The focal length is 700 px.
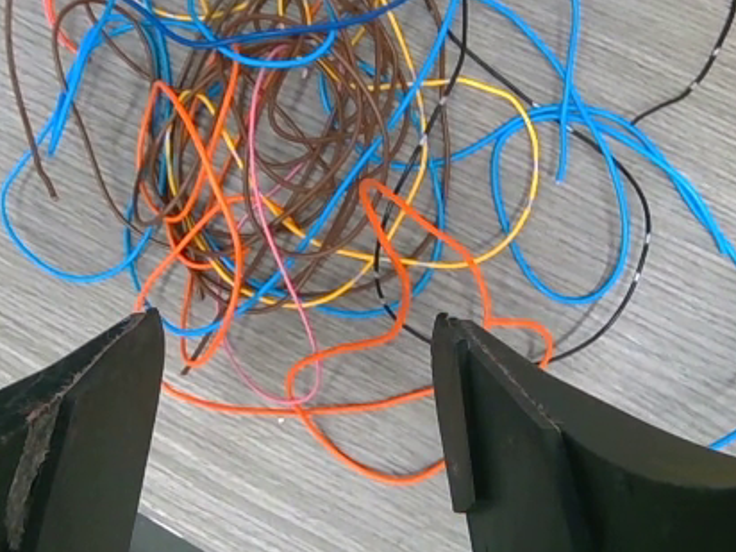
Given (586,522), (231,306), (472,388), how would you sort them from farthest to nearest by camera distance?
(231,306), (472,388), (586,522)

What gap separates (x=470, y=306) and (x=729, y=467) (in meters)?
0.17

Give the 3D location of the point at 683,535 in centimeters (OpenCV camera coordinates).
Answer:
(2.5, 2.0, 5.7)

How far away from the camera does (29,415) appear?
86mm

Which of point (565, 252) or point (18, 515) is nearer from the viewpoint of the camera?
point (18, 515)

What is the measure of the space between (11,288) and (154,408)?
5.88 inches

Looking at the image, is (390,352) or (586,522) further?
(390,352)

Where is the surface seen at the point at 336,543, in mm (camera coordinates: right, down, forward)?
(-12, 96, 254)

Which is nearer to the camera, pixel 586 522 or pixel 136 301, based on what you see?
pixel 586 522

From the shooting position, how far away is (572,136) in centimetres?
24.3

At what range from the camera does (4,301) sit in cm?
25.6

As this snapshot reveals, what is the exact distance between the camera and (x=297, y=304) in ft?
0.81

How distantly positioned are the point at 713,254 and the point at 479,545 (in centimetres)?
16.2

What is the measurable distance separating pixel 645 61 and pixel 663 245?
0.205 ft

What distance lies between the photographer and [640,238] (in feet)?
0.80

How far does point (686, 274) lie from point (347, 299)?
0.12 m

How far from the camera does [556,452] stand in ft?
0.28

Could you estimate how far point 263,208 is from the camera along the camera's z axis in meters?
0.25

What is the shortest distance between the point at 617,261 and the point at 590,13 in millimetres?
85

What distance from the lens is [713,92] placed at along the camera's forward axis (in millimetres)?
240

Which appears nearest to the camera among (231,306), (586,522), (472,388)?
(586,522)

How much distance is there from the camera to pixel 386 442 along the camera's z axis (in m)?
0.25

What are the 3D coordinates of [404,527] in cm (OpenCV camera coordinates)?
(1.3, 8.9, 25.3)
